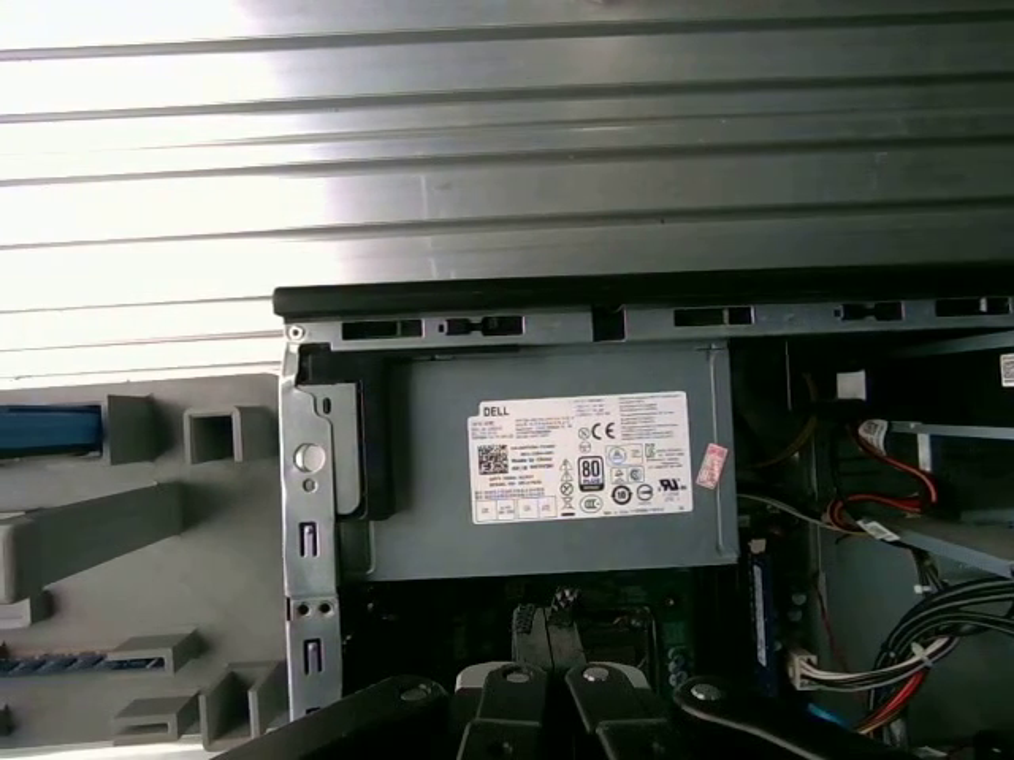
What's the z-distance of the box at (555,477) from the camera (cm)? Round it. Around 22 cm.
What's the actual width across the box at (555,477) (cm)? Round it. Maybe 8 cm.
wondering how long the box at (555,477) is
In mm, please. I'd put the box at (555,477) at 124 mm.
